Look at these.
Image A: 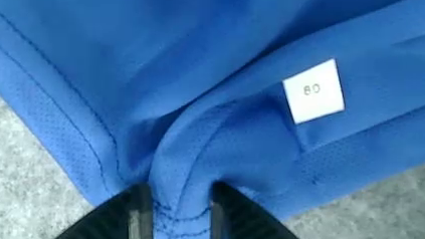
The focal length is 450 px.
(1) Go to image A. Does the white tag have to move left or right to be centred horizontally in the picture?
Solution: left
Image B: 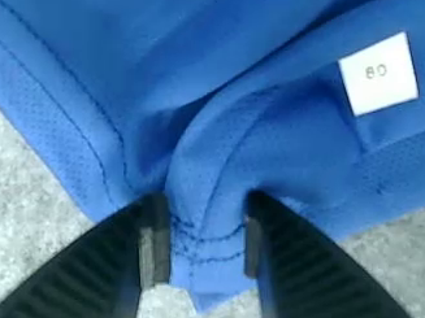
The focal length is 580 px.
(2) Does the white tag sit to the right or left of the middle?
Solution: right
